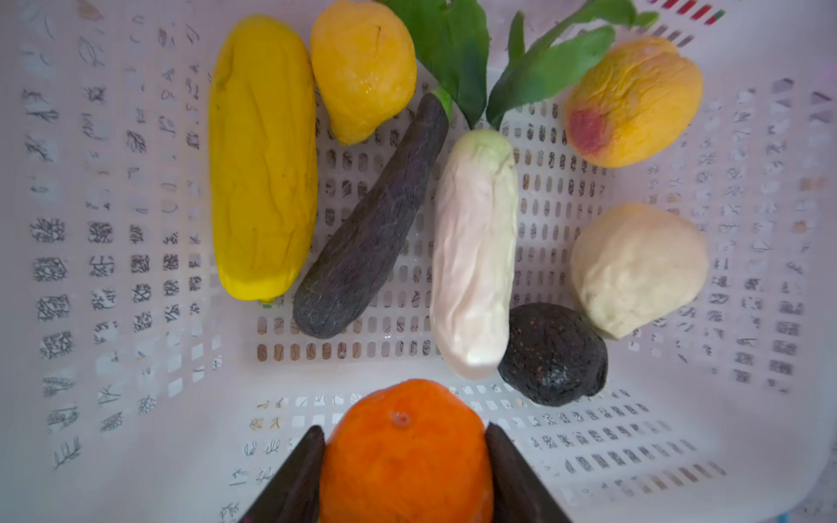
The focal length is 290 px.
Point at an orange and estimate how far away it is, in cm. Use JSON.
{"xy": [405, 460], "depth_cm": 7.3}
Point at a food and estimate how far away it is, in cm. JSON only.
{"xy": [263, 153], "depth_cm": 12.8}
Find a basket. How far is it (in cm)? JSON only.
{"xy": [704, 422], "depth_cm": 18.4}
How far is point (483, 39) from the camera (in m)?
0.152
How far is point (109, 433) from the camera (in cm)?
10.9
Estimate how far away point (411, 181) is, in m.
0.157
